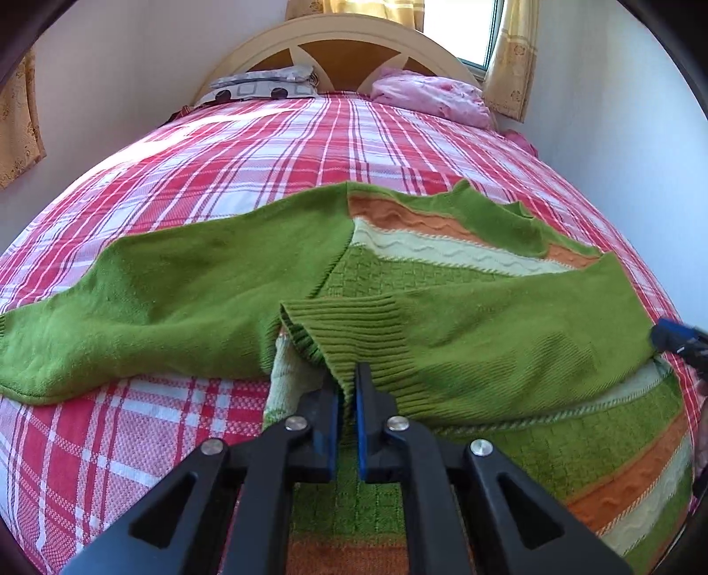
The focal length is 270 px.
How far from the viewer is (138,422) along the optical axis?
99 millimetres

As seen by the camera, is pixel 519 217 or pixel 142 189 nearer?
pixel 519 217

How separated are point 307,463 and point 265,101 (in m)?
1.196

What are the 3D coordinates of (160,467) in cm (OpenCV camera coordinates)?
(-8.7, 7.8, 8.7)

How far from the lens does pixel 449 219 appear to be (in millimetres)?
245

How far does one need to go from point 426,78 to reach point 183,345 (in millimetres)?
1499

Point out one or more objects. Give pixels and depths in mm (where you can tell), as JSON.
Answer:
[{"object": "folded grey cloth", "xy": [266, 86], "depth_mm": 930}, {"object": "red plaid bed", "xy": [266, 146], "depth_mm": 367}, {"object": "white wall", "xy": [620, 133]}, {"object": "wooden headboard", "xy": [341, 49]}]

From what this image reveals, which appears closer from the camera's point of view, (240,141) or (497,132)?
(240,141)

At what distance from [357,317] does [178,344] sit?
0.306 feet

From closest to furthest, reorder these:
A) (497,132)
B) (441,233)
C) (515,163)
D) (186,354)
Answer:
1. (186,354)
2. (441,233)
3. (515,163)
4. (497,132)

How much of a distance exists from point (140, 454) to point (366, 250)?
0.191m

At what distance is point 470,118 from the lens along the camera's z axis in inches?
35.54

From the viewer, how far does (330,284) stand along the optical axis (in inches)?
6.41

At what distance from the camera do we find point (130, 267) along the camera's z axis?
0.454ft

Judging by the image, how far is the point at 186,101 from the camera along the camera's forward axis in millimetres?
1122

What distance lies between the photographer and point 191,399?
115 mm

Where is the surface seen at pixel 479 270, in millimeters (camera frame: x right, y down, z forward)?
(107, -25, 196)

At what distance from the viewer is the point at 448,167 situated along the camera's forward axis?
1.241ft
